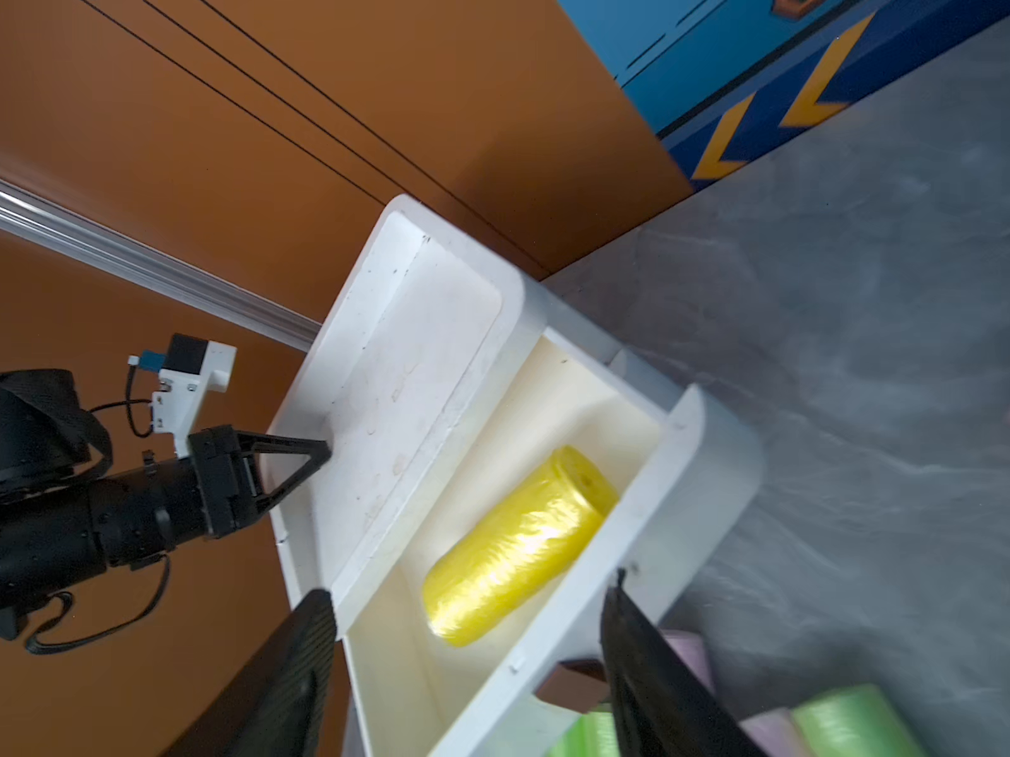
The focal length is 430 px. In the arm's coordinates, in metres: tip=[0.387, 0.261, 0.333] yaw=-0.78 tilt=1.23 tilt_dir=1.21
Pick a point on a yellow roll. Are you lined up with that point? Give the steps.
Yellow roll: pixel (533, 534)
Going straight down, the gripper lands at: (841, 650)
Error right in the picture ≈ -0.076 m
Error up in the picture ≈ 0.047 m
Picture right, in the arm's axes = (cos(yaw), sin(yaw)) = (cos(-0.78), sin(-0.78)) = (0.711, -0.703)
Picture up, in the arm's axes = (-sin(yaw), cos(yaw)) = (0.703, 0.711)
Move = error right * picture right + error up * picture up = -0.076 * (0.711, -0.703) + 0.047 * (0.703, 0.711) = (-0.021, 0.087) m
New position = tip + move = (0.387, 0.261) + (-0.021, 0.087) = (0.366, 0.348) m
Distance to move = sqrt((-0.021)^2 + 0.087^2) = 0.089 m
Lined up (within 0.02 m)? 0.089 >= 0.02, so no
